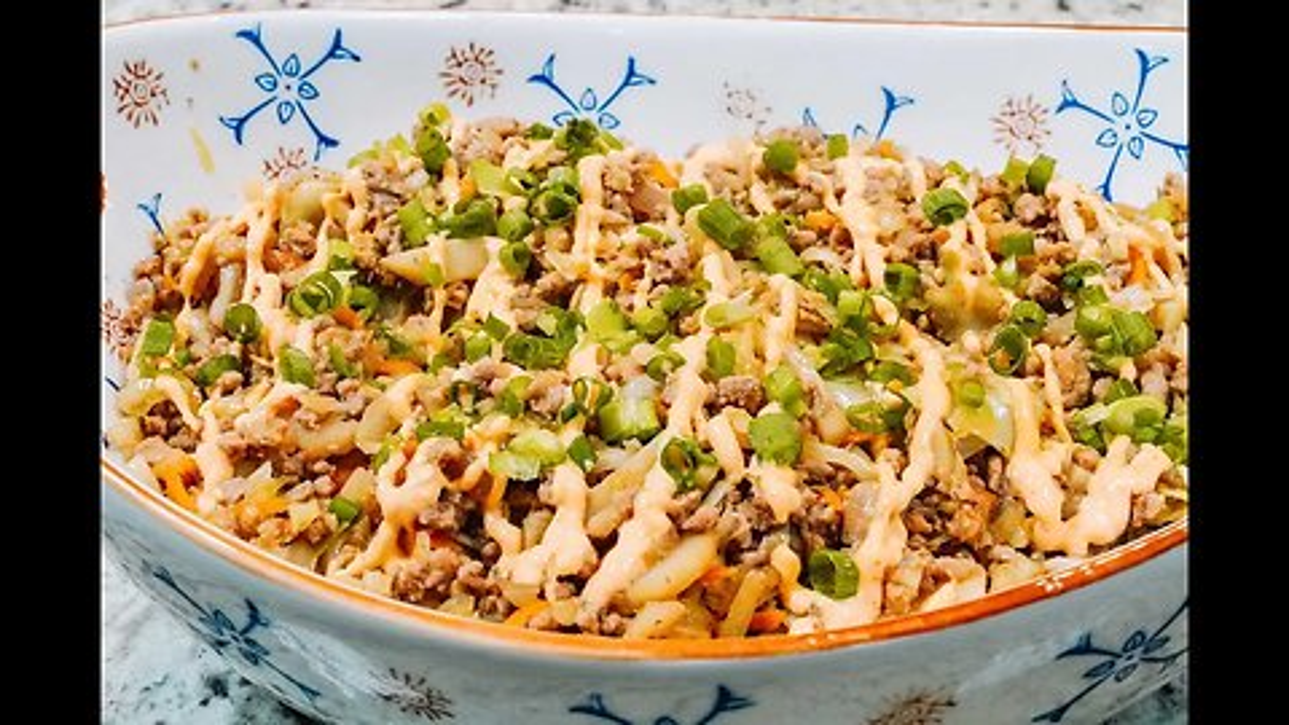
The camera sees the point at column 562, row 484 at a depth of 494mm.
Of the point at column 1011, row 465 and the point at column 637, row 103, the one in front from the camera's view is the point at column 1011, row 465.
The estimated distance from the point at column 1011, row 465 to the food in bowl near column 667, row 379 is 77mm.
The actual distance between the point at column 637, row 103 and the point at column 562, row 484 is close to 219mm.
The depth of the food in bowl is 523mm.
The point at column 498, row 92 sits 688mm from the camera.
